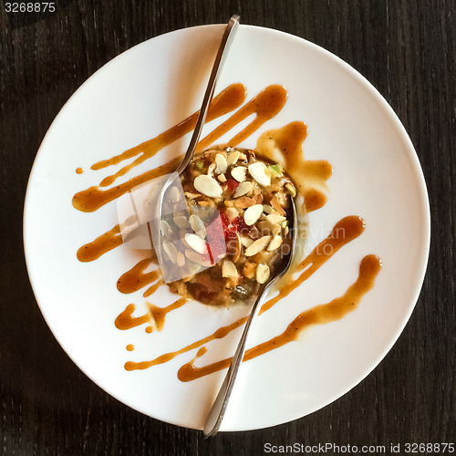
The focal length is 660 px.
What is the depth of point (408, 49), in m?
0.47
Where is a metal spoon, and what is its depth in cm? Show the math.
Location: (196, 131)
Edges: (163, 277), (236, 15)
Apparent size = √((236 - 163)² + (277 - 15)²) = 272 px
Physical size ≈ 17.6 cm
Depth = focal length · physical size / apparent size = 660 · 17.6 / 272 = 42.7 cm
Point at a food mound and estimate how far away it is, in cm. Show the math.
Location: (233, 226)
Edges: (216, 305), (245, 150)
Apparent size = √((245 - 216)² + (305 - 150)²) = 158 px
Physical size ≈ 10.8 cm
Depth = focal length · physical size / apparent size = 660 · 10.8 / 158 = 45.1 cm
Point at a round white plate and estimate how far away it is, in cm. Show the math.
Location: (352, 191)
Edges: (24, 233), (429, 224)
Apparent size = √((429 - 24)² + (233 - 224)²) = 405 px
Physical size ≈ 27.2 cm
Depth = focal length · physical size / apparent size = 660 · 27.2 / 405 = 44.3 cm
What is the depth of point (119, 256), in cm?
45.2
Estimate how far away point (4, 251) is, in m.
0.47
